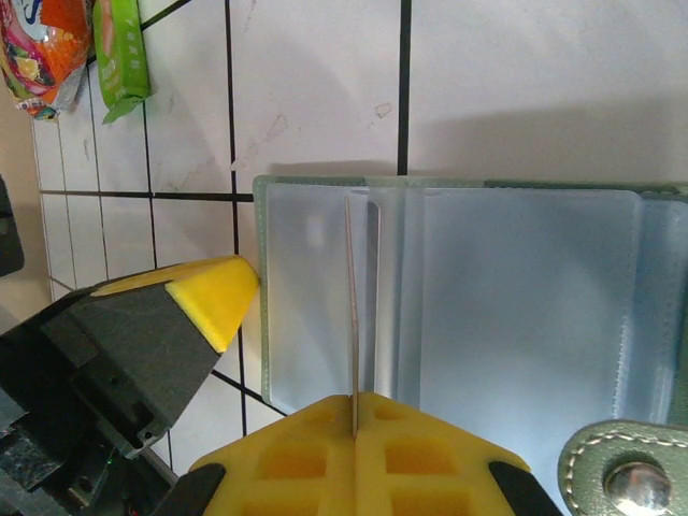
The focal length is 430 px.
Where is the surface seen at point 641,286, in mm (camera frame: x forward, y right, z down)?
(87, 62, 5)

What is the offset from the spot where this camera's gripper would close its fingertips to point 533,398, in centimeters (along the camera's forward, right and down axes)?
(1.3, 4.6, 0.0)

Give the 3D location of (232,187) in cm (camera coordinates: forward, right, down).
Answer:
(20.6, -5.4, -3.6)

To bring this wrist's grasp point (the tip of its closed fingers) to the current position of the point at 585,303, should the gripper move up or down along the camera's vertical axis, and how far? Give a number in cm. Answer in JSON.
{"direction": "up", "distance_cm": 2.5}

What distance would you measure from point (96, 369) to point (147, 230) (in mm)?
147

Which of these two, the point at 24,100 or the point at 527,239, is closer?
the point at 527,239

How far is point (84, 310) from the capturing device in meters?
0.148

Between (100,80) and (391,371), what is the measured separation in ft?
0.857

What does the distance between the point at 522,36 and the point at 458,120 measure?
0.084 ft

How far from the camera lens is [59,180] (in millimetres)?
420

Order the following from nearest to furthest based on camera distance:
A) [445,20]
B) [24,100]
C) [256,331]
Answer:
1. [445,20]
2. [256,331]
3. [24,100]

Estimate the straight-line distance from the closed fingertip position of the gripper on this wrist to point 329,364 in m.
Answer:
0.069

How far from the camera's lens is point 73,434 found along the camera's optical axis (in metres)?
0.143

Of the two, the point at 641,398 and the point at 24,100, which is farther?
the point at 24,100

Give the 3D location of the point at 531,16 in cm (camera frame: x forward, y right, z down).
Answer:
(10.4, 4.7, -6.1)

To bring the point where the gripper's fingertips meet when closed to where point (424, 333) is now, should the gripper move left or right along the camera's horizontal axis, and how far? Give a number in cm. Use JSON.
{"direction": "right", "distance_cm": 2.2}

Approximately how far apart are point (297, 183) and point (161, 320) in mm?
73

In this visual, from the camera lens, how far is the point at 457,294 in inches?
4.62

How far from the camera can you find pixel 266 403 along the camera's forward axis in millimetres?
209

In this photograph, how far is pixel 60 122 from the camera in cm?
39.1

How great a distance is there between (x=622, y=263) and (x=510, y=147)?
0.135 ft

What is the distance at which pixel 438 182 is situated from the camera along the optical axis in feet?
0.420

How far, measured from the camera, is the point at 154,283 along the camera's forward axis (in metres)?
0.159

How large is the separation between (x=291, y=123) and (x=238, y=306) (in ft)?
0.255

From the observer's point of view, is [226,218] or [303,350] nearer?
[303,350]

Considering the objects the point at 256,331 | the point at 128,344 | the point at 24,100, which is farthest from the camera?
the point at 24,100

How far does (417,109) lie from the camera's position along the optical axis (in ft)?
0.426
